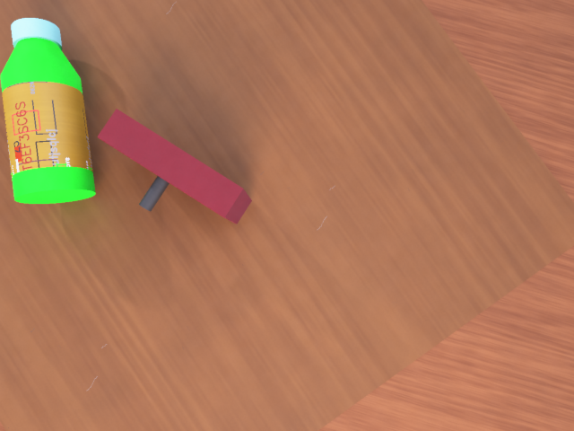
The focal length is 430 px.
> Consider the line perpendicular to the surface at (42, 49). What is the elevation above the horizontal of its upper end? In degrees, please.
48
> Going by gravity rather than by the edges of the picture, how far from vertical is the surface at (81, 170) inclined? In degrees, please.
20
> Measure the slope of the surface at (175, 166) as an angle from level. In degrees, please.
0
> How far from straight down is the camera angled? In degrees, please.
5
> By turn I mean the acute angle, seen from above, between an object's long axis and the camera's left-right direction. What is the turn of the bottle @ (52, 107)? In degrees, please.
81
